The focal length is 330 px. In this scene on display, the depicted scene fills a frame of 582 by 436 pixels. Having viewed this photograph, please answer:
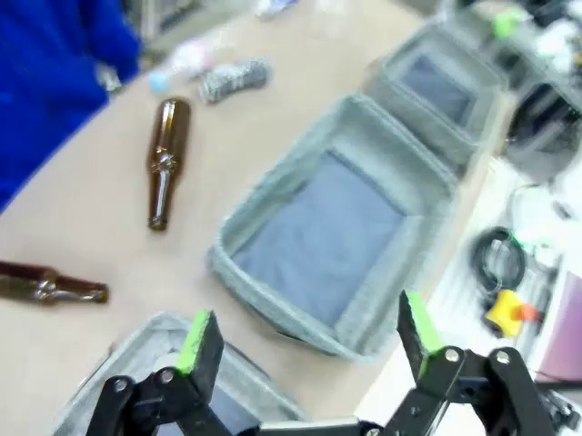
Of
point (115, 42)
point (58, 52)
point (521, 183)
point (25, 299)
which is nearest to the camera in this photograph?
point (25, 299)

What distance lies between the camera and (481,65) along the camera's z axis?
57.4 centimetres

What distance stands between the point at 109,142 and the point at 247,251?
0.281m

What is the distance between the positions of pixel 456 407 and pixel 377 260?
0.386 meters

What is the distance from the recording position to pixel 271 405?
13.85 inches

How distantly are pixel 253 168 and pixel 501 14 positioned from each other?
1649 mm

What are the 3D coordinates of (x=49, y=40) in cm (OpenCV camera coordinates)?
(-35.7, -27.0, 33.4)

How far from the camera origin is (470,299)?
2.008ft

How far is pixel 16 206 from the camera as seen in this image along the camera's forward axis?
386 millimetres

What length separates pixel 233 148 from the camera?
1.571 ft

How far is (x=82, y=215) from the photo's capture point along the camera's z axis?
40.5 cm

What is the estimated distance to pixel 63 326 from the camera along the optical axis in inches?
13.73

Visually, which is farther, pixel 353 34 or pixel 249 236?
pixel 353 34

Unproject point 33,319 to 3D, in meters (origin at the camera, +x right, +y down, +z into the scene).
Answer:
(-0.356, 0.133, 0.340)

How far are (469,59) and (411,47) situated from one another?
140mm

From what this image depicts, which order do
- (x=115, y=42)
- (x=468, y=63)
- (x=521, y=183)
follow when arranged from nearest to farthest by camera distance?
1. (x=115, y=42)
2. (x=468, y=63)
3. (x=521, y=183)

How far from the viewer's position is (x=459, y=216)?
1.681 ft

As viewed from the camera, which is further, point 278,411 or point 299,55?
point 299,55

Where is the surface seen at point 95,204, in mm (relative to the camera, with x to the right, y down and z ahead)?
(-281, -26, 413)

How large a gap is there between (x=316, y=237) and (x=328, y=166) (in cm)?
11.2

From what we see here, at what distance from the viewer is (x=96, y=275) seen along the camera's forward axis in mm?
383

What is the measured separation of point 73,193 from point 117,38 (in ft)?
1.202
